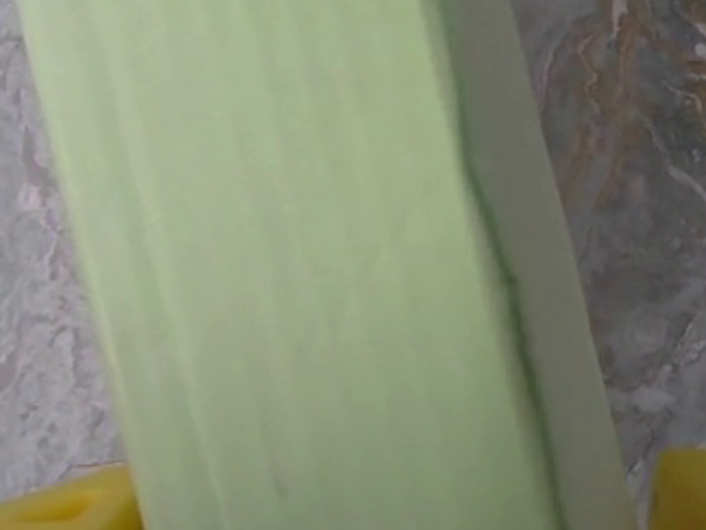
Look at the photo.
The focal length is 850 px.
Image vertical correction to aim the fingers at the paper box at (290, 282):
up
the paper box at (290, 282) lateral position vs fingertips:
left by 0.010 m
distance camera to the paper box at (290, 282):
0.069 m
